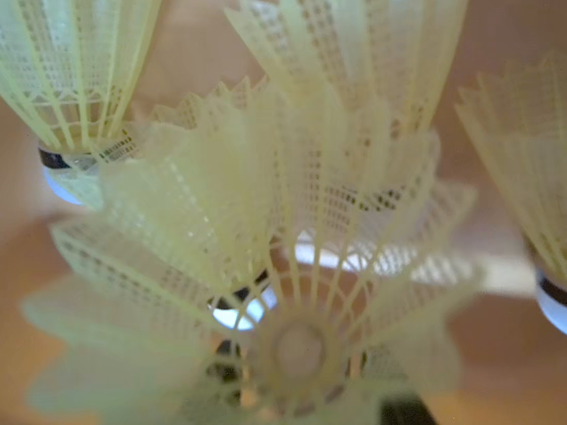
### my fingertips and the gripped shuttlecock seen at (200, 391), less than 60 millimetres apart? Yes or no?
Yes.

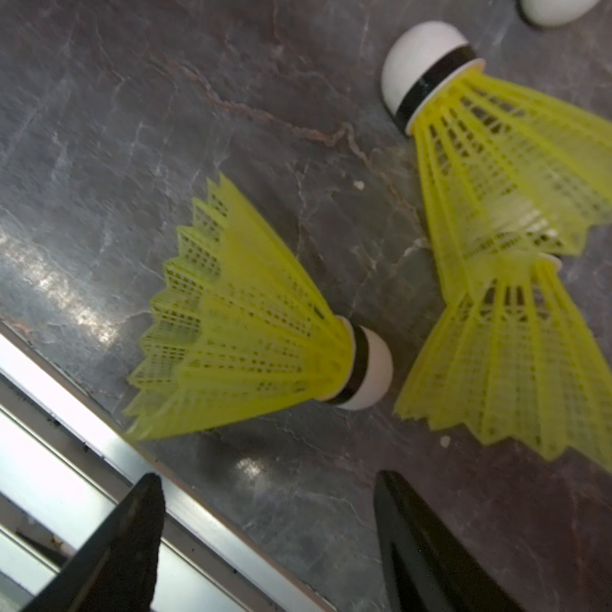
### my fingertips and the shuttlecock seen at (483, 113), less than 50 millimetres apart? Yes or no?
No.

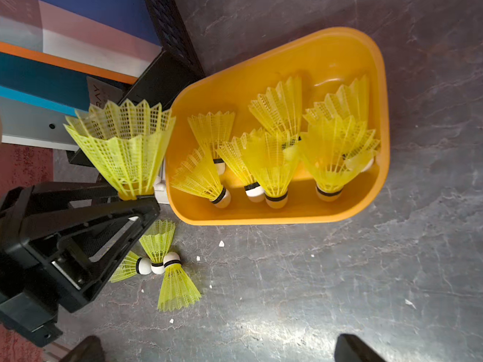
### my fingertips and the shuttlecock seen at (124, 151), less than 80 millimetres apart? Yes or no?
No.

